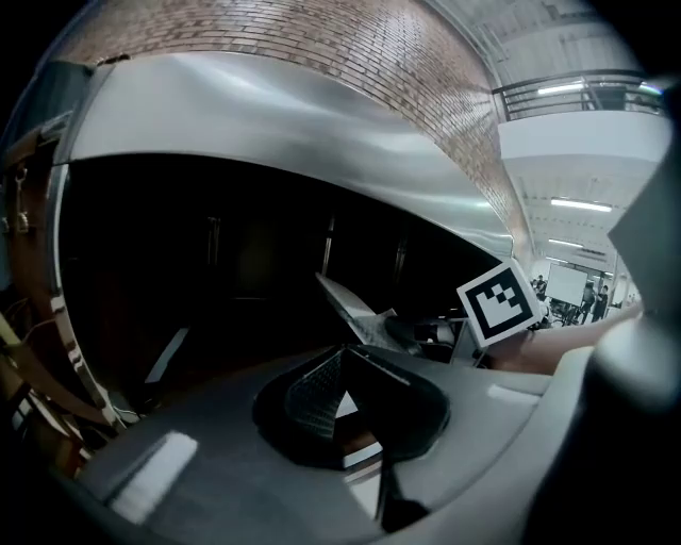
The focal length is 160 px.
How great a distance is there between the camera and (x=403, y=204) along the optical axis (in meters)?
0.114

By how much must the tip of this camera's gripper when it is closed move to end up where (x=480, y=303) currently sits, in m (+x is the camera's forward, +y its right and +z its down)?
(0.013, 0.124, -0.019)

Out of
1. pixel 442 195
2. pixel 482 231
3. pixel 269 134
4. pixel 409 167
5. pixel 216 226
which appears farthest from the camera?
pixel 216 226

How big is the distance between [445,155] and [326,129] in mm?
124

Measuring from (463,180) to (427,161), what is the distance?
0.233 ft

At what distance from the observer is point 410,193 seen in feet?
0.373

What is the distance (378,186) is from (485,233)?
0.723 feet

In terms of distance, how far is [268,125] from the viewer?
6.5 cm

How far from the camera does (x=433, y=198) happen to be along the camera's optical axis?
12.6 centimetres

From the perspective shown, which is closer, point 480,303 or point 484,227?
point 480,303

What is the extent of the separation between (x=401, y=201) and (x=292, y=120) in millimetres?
91

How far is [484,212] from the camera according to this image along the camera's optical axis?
0.599 feet

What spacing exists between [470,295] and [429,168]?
0.408ft

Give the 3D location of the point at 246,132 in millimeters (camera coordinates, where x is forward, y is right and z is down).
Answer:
(62, -50, -71)

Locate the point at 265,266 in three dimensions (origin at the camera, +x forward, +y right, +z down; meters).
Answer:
(0.476, -0.238, -0.003)

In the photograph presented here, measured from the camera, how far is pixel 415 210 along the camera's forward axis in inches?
4.73

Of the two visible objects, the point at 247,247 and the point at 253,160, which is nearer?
the point at 253,160

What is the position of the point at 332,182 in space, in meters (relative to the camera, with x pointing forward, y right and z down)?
(0.088, -0.005, -0.050)

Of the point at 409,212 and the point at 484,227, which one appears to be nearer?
the point at 409,212

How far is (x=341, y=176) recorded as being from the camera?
8.9cm

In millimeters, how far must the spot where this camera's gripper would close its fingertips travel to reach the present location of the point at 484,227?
251

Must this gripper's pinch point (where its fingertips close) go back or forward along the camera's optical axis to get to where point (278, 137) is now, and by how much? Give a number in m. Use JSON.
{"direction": "back", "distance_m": 0.041}

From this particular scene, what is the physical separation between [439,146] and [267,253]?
1.182 meters

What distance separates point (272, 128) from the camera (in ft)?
0.218

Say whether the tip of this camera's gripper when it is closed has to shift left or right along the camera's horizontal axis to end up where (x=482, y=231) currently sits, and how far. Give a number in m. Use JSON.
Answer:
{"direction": "right", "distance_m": 0.200}

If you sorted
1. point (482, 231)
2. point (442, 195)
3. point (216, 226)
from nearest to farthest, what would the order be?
point (442, 195), point (482, 231), point (216, 226)

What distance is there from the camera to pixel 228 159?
0.063 m
